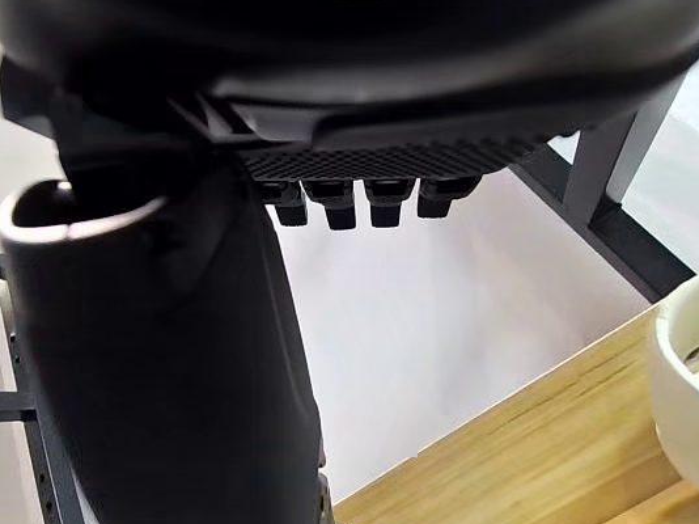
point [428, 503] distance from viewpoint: 8 in
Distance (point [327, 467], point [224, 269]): 11 in
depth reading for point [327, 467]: 11 in
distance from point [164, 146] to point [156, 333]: 1 in
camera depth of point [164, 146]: 2 in
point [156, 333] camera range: 2 in
